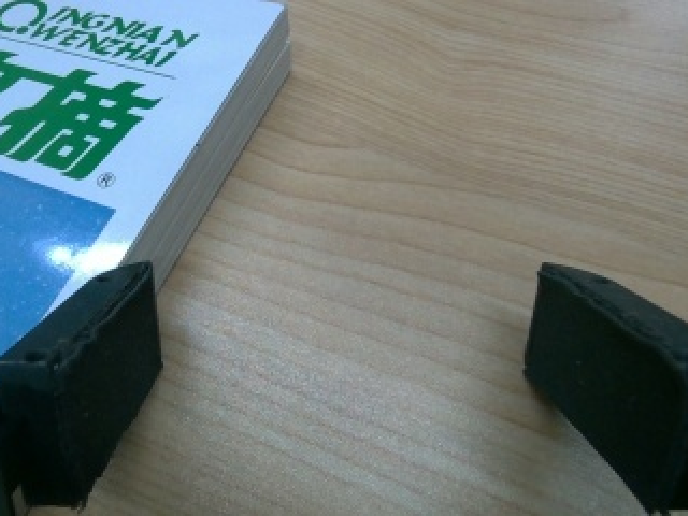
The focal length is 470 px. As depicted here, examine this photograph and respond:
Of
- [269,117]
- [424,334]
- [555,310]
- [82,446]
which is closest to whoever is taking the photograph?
[82,446]

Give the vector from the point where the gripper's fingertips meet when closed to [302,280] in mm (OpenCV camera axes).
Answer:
(-9, -1, 0)

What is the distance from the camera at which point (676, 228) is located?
0.127 meters

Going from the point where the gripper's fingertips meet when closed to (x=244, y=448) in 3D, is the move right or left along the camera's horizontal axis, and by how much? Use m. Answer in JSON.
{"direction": "left", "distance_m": 0.019}

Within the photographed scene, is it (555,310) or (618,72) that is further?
(618,72)

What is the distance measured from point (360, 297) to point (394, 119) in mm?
58

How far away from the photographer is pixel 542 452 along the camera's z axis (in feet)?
0.323

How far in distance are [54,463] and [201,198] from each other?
7.0 centimetres

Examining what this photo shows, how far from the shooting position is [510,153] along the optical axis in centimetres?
13.5

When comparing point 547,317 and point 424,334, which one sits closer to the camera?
point 547,317

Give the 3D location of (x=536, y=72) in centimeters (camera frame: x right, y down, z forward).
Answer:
(6.0, -5.8, 15.2)

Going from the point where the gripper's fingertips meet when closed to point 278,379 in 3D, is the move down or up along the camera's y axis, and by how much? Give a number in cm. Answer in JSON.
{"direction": "down", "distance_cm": 2.0}

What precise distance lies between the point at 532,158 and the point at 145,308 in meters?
0.110

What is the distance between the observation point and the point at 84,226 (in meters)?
0.093

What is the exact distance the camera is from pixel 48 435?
2.24 inches

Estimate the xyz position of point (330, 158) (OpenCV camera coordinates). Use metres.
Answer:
(-0.004, -0.028, 0.131)

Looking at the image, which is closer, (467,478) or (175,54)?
(467,478)

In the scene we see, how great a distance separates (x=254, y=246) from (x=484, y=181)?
64 millimetres

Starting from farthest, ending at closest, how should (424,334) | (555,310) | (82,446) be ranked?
(424,334) > (555,310) > (82,446)

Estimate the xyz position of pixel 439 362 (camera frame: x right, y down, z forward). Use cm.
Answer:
(2.1, 2.3, 10.6)

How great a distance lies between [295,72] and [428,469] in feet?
0.386

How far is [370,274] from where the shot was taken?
11.5 cm

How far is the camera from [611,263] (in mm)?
121

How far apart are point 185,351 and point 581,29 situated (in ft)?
0.531

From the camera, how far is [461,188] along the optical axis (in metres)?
0.129

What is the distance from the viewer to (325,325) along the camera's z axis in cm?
10.8

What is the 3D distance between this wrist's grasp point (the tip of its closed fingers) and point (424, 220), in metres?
0.029
